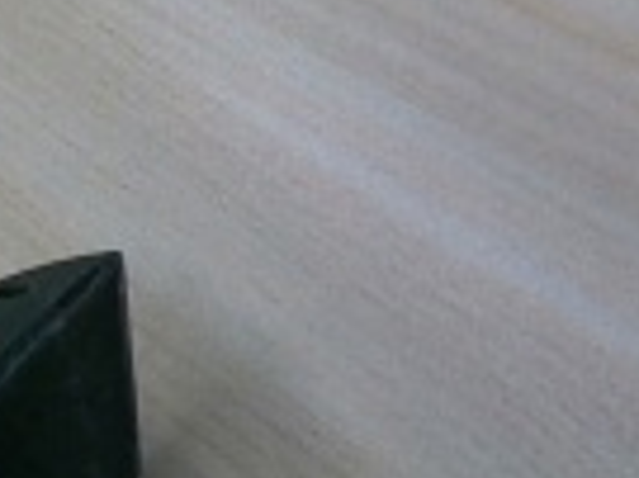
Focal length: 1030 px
**Question:** What's the depth to the spot at pixel column 423, row 314? No need to be exact.
**Answer:** 109 mm

**Question:** Find the distance between the spot at pixel column 234, row 224 and the camera. No need to be exact.
**Answer:** 118 mm

**Question:** Tell me how far it is between the spot at pixel column 489, row 92 and the spot at pixel column 234, row 224. No need to be exact.
**Answer:** 34 mm

**Question:** So how far away from us is the spot at pixel column 272, row 470 in this picture? No need to be exact.
**Answer:** 104 mm

